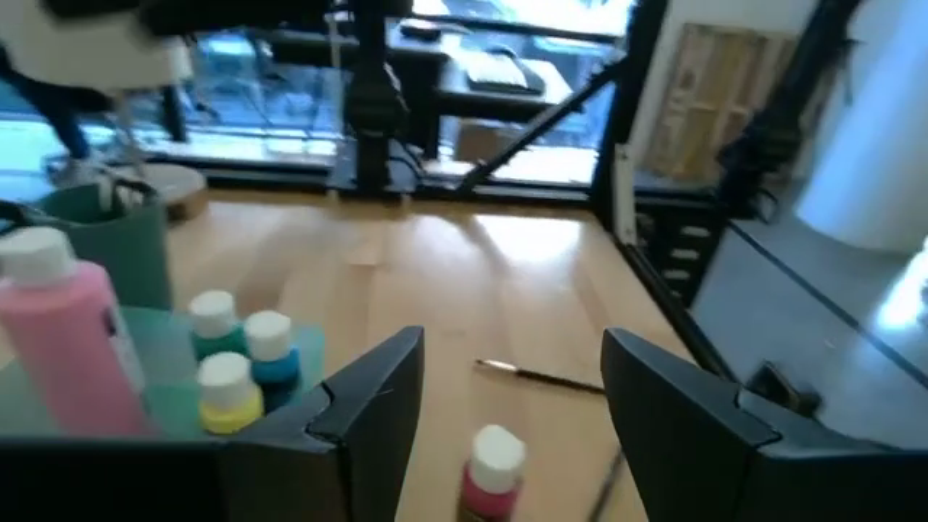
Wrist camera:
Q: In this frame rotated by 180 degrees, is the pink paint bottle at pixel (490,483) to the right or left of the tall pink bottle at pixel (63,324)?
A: left
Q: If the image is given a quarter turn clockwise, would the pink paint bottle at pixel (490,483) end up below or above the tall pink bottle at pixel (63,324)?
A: below
